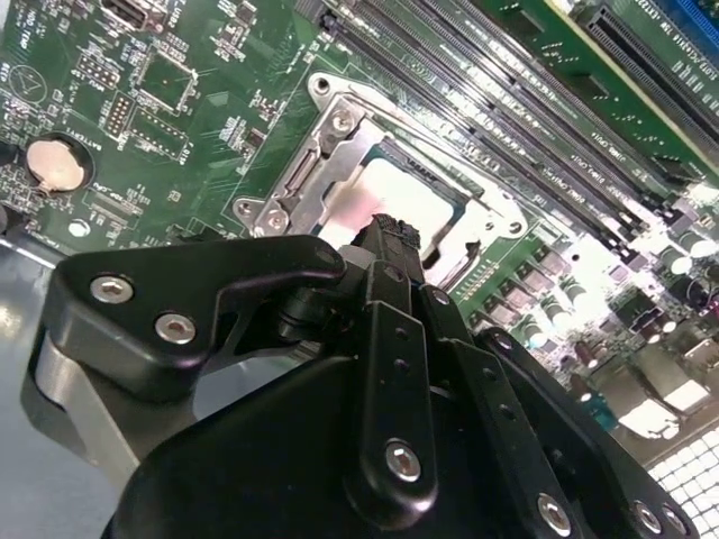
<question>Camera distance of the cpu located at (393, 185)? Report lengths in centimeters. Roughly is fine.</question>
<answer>17</answer>
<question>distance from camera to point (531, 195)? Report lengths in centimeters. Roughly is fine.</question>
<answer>18</answer>
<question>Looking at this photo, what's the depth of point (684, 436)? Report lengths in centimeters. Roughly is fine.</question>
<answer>20</answer>
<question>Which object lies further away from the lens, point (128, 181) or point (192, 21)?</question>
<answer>point (128, 181)</answer>
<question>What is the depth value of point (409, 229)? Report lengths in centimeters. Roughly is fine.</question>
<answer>16</answer>
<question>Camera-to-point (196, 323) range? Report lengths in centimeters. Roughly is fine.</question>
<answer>7</answer>
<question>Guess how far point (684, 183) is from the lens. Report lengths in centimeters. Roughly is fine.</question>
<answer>16</answer>
